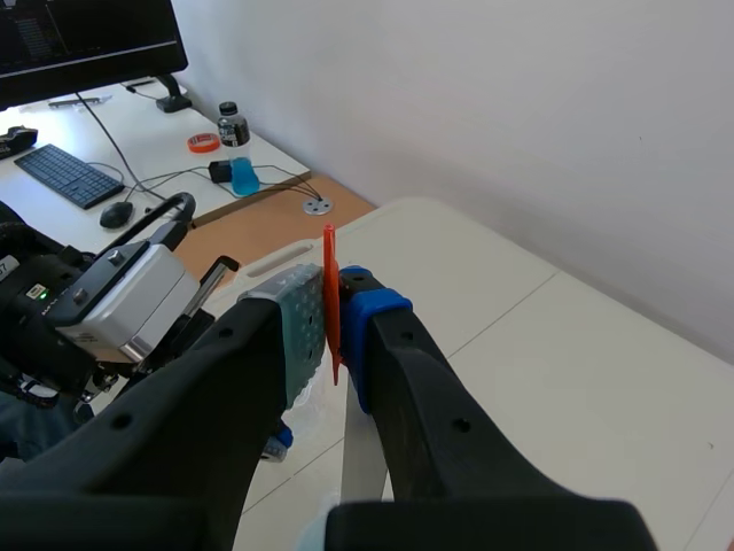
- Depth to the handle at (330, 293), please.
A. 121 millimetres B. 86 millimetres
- A. 121 millimetres
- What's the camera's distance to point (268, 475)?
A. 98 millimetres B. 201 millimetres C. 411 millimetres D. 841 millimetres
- C. 411 millimetres
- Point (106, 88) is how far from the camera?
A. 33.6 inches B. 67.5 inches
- B. 67.5 inches
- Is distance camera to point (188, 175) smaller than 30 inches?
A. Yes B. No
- B. No
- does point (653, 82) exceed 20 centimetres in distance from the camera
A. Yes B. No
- A. Yes
